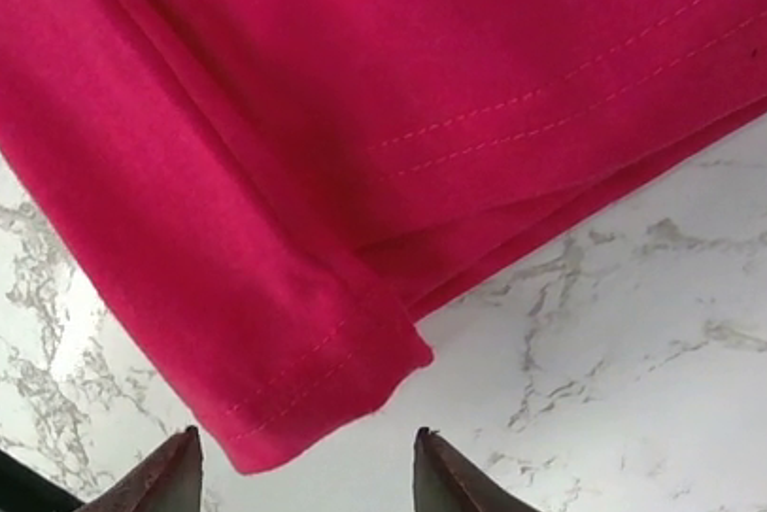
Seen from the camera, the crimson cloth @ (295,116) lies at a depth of 0.149 m.
